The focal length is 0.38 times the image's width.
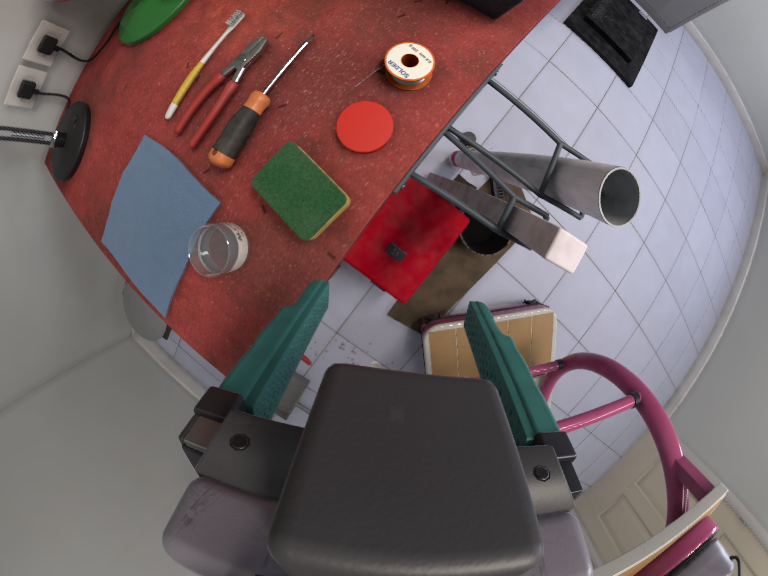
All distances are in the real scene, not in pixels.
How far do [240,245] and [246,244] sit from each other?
0.58 inches

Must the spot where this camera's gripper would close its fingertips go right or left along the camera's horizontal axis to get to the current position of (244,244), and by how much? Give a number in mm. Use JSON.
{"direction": "left", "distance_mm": 170}

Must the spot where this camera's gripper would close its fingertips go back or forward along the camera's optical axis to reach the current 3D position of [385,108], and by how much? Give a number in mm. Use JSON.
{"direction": "forward", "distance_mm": 112}

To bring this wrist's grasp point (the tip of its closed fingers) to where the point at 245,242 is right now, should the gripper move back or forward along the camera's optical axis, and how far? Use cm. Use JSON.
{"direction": "forward", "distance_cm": 14.4}

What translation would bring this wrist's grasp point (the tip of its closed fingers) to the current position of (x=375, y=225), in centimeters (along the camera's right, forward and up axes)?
(-3.1, 58.9, 17.4)

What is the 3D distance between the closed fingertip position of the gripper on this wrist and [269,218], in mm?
226

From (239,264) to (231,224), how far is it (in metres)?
0.048

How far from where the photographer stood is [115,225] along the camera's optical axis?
0.319m

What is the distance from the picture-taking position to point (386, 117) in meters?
0.283

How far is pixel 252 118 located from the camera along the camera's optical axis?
0.895ft

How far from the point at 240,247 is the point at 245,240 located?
16 millimetres

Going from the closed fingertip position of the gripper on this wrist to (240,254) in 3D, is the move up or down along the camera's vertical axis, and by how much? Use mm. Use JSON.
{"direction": "up", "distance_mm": 47}

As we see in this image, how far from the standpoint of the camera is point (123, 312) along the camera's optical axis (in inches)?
37.86

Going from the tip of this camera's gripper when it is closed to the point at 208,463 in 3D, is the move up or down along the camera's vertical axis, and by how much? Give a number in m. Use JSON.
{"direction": "down", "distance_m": 0.026}

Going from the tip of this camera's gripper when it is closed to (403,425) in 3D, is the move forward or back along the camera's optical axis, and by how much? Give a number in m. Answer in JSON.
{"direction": "back", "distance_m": 0.131}

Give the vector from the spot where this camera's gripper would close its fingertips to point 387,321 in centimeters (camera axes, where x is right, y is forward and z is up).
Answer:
(0.5, 96.1, -12.1)

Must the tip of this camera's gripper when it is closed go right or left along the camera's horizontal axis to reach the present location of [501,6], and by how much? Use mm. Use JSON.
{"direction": "right", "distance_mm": 135}

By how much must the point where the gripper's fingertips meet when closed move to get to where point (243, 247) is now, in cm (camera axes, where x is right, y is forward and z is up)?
(-17.0, 13.9, 5.6)

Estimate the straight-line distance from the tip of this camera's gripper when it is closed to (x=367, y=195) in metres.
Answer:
0.182

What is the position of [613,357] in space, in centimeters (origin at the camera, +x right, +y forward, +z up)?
(117.5, 114.2, -35.6)
